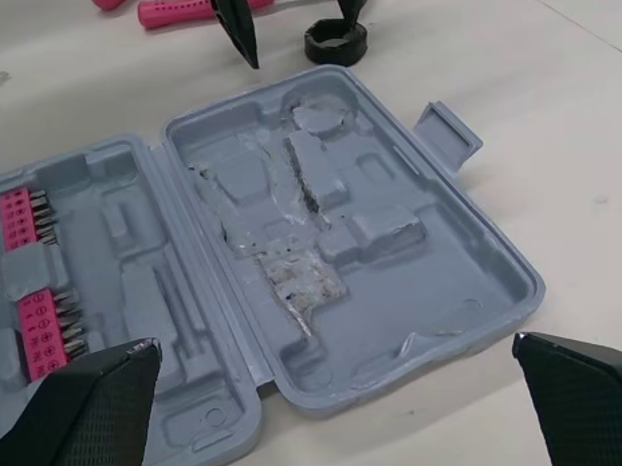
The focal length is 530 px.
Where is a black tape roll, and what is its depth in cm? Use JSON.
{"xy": [331, 43], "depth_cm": 35.4}
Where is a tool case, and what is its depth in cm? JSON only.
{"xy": [299, 244], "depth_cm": 26.3}
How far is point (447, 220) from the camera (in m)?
0.257
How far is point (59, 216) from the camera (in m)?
0.289
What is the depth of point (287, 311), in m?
0.238
